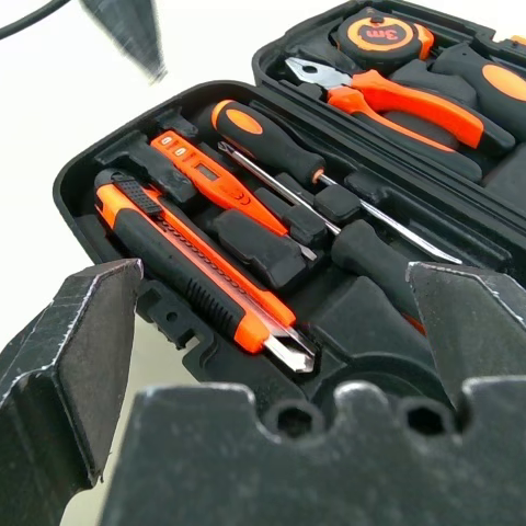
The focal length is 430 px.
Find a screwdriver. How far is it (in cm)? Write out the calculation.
Pixel: (214, 181)
Endpoints: (226, 209), (245, 186)
Size in pixels = sqrt((245 - 226)^2 + (209 - 186)^2) = 30 px
Real size: about 1.6 cm
Depth = focal length * real size / size in pixels = 430 * 1.6 / 30 = 22.9 cm
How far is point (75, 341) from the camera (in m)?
0.064
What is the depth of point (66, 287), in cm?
7.4
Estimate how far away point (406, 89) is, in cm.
26.0
